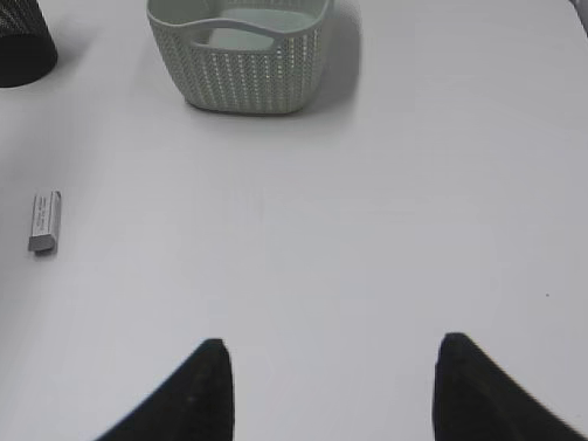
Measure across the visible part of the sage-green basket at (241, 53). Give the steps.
Real size ≈ 13.4 cm
Edges: (163, 57), (324, 57)
Apparent size = 324 - 163 = 161 px
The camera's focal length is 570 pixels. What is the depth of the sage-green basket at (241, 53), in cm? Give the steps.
Distance from the camera = focal length · real size / apparent size = 570 · 13.4 / 161 = 47.4 cm
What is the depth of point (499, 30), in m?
0.60
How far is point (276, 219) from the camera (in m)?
0.44
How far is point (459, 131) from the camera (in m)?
0.51
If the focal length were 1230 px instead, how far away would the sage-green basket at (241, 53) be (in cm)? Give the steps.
Distance from the camera = focal length · real size / apparent size = 1230 · 13.4 / 161 = 102.4 cm
